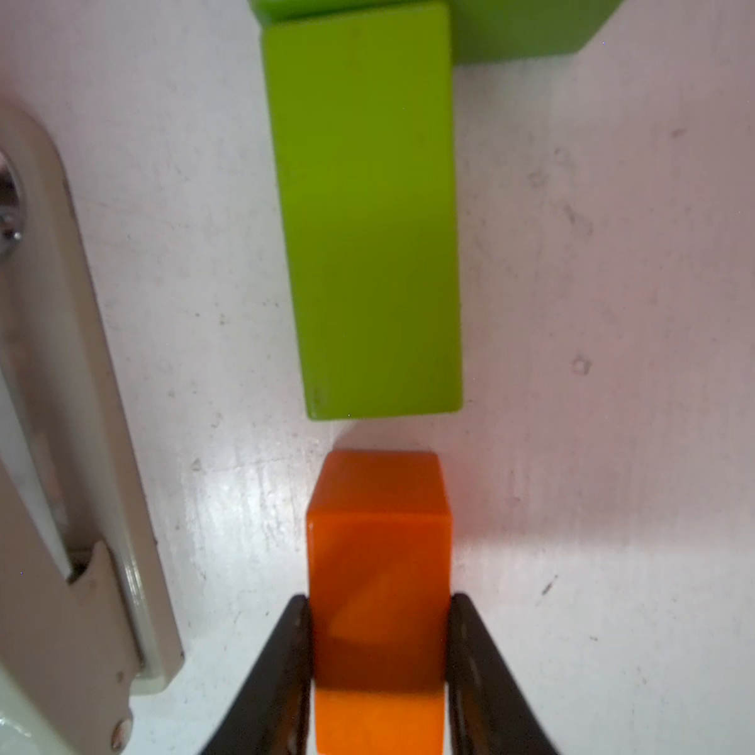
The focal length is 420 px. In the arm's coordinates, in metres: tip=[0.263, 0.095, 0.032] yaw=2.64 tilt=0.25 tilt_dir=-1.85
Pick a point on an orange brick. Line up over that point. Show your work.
Orange brick: at (379, 523)
Spot straight below the gripper: (392, 618)
Error right in the image: about -0.002 m
Error up in the image: about 0.026 m
Image right, in the arm's axes = (cos(yaw), sin(yaw)) = (cos(2.64), sin(2.64)) = (-0.877, 0.481)
Image up, in the arm's axes = (-sin(yaw), cos(yaw)) = (-0.481, -0.877)
Move = error right * image right + error up * image up = -0.002 * (-0.877, 0.481) + 0.026 * (-0.481, -0.877) = (-0.011, -0.024) m
Target = tip + move = (0.263, 0.095) + (-0.011, -0.024) = (0.252, 0.071) m
Distance to move = sqrt((-0.011)^2 + (-0.024)^2) = 0.026 m
Lined up before moving (within 0.02 m)? 0.026 >= 0.02, so no
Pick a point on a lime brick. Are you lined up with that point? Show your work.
Lime brick: at (369, 217)
Spot straight below the gripper: (392, 618)
Error right in the image: about -0.003 m
Error up in the image: about 0.079 m
Image right, in the arm's axes = (cos(yaw), sin(yaw)) = (cos(2.64), sin(2.64)) = (-0.877, 0.481)
Image up, in the arm's axes = (-sin(yaw), cos(yaw)) = (-0.481, -0.877)
Move = error right * image right + error up * image up = -0.003 * (-0.877, 0.481) + 0.079 * (-0.481, -0.877) = (-0.035, -0.071) m
Target = tip + move = (0.263, 0.095) + (-0.035, -0.071) = (0.228, 0.024) m
Distance to move = sqrt((-0.035)^2 + (-0.071)^2) = 0.079 m
Lined up (within 0.02 m)? 0.079 >= 0.02, so no
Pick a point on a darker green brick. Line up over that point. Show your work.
Darker green brick: at (516, 26)
Spot straight below the gripper: (392, 618)
Error right in the image: about 0.021 m
Error up in the image: about 0.112 m
Image right, in the arm's axes = (cos(yaw), sin(yaw)) = (cos(2.64), sin(2.64)) = (-0.877, 0.481)
Image up, in the arm's axes = (-sin(yaw), cos(yaw)) = (-0.481, -0.877)
Move = error right * image right + error up * image up = 0.021 * (-0.877, 0.481) + 0.112 * (-0.481, -0.877) = (-0.072, -0.088) m
Target = tip + move = (0.263, 0.095) + (-0.072, -0.088) = (0.191, 0.007) m
Distance to move = sqrt((-0.072)^2 + (-0.088)^2) = 0.114 m
Lined up before moving (within 0.02 m)? 0.114 >= 0.02, so no
